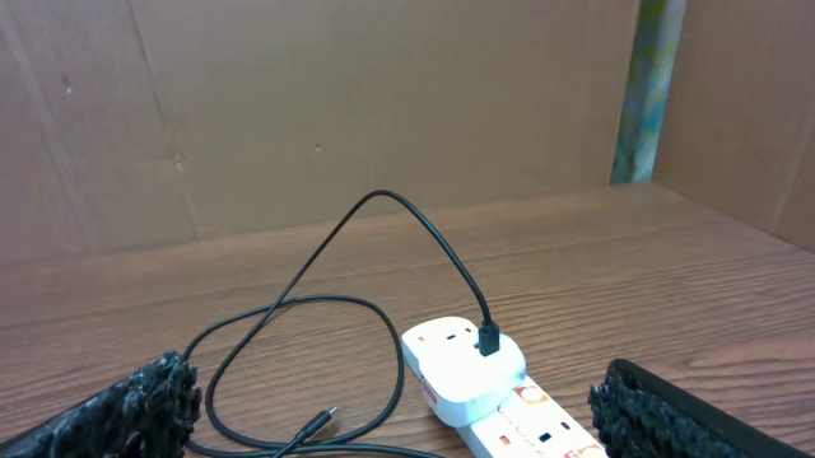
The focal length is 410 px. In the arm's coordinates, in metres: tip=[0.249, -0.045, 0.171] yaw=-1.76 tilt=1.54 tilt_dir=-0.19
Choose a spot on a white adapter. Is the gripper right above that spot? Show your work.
White adapter: pixel (467, 381)
Spot straight below the gripper: below the image
Gap right in the image ≈ 0.031 m
Gap up in the image ≈ 0.124 m
Image right, in the arm's axes = (cos(yaw), sin(yaw)) = (cos(-1.76), sin(-1.76)) = (-0.188, -0.982)
Image up, in the arm's axes = (-sin(yaw), cos(yaw)) = (0.982, -0.188)
Move = gap right * image right + gap up * image up = 0.031 * (-0.188, -0.982) + 0.124 * (0.982, -0.188) = (0.116, -0.054) m
New position = tip + move = (0.249, -0.045) + (0.116, -0.054) = (0.365, -0.099) m
Length of the move = sqrt(0.116^2 + (-0.054)^2) = 0.128 m
Lined up (within 0.02 m)? 0.128 >= 0.02, so no
